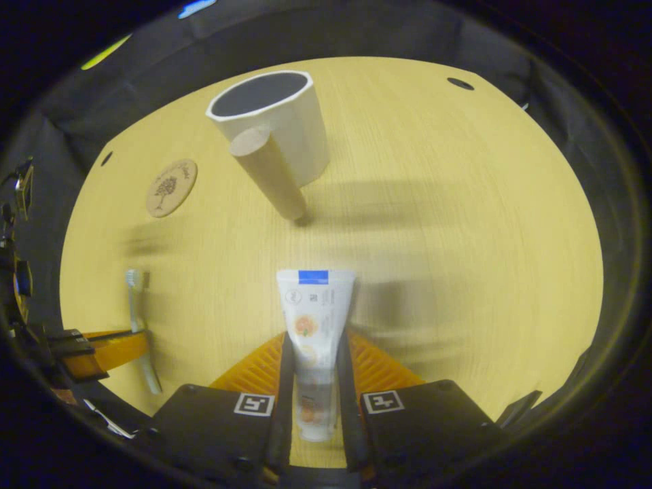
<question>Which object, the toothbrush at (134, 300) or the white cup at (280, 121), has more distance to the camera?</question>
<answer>The toothbrush.</answer>
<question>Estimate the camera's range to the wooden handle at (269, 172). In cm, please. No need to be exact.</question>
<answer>Roughly 10cm.</answer>
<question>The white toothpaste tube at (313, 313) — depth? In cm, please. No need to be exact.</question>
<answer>About 12cm.</answer>
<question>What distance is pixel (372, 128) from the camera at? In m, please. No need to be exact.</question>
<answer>0.21m or so.</answer>
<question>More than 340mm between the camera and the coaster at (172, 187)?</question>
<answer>no</answer>
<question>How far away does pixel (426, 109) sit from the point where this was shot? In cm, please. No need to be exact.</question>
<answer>Around 21cm.</answer>
